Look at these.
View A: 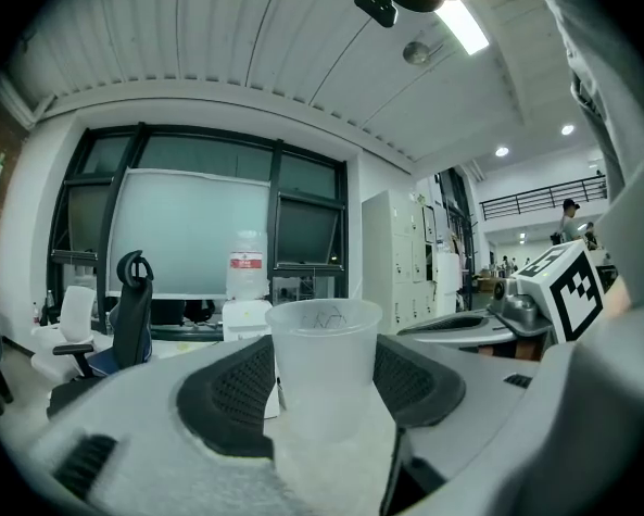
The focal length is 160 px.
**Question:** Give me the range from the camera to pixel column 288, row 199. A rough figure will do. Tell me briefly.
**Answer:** Roughly 1.7 m.

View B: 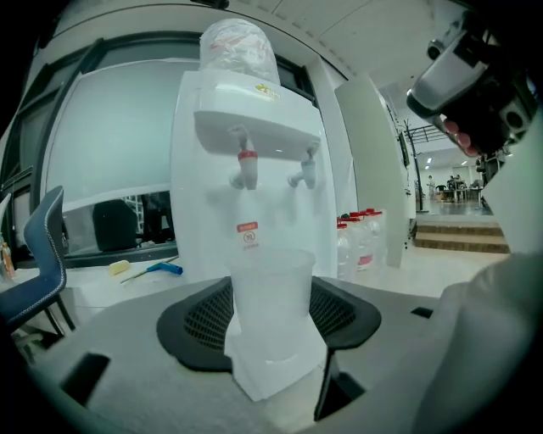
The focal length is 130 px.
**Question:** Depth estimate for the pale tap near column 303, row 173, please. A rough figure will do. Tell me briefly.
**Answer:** Estimated at 0.2 m.

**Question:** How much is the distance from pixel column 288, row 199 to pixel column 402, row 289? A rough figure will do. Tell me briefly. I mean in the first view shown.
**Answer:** About 1.5 m.

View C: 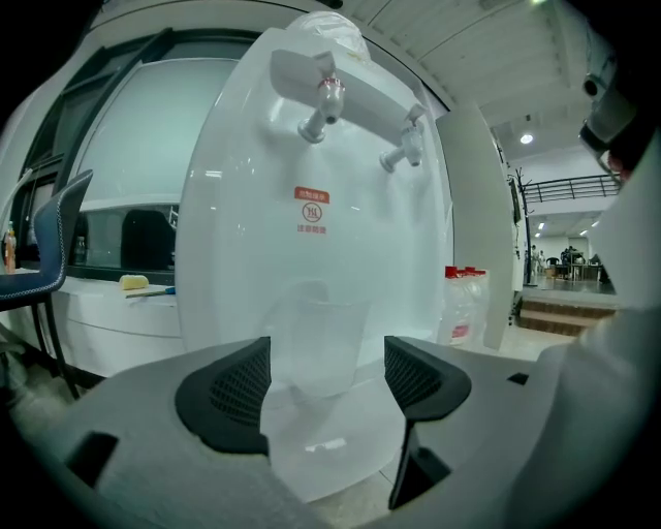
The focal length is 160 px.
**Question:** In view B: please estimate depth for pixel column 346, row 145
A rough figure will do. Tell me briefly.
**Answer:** Roughly 1.1 m from the viewpoint.

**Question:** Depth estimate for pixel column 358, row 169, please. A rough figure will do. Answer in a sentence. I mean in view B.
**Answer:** The depth is 1.0 m.

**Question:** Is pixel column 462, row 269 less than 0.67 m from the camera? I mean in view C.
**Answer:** no

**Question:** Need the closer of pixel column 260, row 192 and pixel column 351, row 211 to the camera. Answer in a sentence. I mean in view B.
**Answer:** Pixel column 260, row 192 is closer to the camera.

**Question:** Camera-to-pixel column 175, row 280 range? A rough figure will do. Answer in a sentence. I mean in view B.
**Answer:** The camera is 0.4 m from pixel column 175, row 280.

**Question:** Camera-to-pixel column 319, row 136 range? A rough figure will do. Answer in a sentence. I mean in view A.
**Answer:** The camera is 1.6 m from pixel column 319, row 136.

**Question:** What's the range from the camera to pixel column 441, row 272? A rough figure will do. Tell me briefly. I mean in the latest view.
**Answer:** About 0.2 m.

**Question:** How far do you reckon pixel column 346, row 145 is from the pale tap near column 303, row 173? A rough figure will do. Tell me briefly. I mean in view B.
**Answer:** Just about 1.2 m.

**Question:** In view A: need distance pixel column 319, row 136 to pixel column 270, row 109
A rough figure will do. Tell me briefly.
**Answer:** 0.6 m

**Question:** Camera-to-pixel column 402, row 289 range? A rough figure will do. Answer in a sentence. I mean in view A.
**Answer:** Pixel column 402, row 289 sits about 1.4 m away.

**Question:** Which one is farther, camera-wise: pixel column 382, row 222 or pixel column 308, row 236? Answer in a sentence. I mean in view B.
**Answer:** Pixel column 382, row 222 is more distant.

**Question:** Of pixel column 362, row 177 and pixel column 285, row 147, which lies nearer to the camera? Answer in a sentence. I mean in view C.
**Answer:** The nearer one is pixel column 285, row 147.

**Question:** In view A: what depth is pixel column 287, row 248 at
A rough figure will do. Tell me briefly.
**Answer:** Roughly 1.8 m from the viewpoint.

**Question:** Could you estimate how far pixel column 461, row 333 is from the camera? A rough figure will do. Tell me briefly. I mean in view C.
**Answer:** Roughly 0.5 m.

